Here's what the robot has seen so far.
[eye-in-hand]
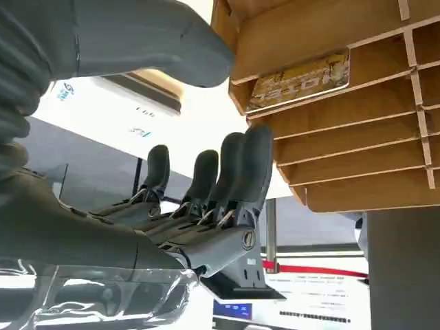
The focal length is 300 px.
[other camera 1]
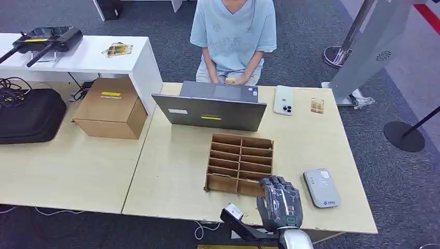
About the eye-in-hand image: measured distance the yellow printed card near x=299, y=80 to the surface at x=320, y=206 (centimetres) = 13
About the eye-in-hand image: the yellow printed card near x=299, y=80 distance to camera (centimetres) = 15
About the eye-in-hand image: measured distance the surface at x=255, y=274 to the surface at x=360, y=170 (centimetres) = 130
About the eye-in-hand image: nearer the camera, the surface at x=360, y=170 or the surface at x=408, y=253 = surface at x=360, y=170
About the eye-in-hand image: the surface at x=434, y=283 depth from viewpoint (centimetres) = 23
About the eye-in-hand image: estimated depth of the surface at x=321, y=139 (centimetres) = 22
